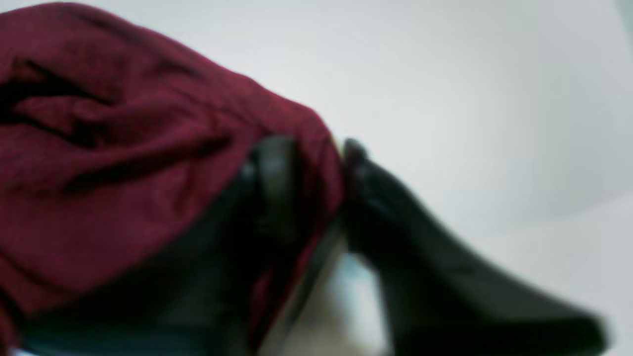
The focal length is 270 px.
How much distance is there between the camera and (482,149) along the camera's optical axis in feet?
0.379

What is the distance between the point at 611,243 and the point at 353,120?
0.119 metres

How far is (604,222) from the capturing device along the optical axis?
11.2 centimetres

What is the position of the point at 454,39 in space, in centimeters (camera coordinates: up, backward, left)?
(6.4, -12.5, -6.4)

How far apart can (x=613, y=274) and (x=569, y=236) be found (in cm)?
2.3

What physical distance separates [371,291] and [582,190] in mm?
100

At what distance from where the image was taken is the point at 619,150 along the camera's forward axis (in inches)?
4.65

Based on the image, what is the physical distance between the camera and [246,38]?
123mm

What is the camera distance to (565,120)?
4.71 inches

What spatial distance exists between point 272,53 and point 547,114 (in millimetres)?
126

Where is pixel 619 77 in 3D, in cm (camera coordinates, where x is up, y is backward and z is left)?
(4.7, -12.5, -14.3)

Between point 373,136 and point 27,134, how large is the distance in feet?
0.486

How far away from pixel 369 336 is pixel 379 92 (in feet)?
0.327

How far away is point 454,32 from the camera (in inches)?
4.96

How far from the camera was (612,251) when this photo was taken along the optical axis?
0.360ft

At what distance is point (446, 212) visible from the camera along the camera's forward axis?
110 mm

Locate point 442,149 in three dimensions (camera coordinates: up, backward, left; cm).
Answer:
(1.2, -11.5, -5.3)

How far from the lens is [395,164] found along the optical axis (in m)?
0.114
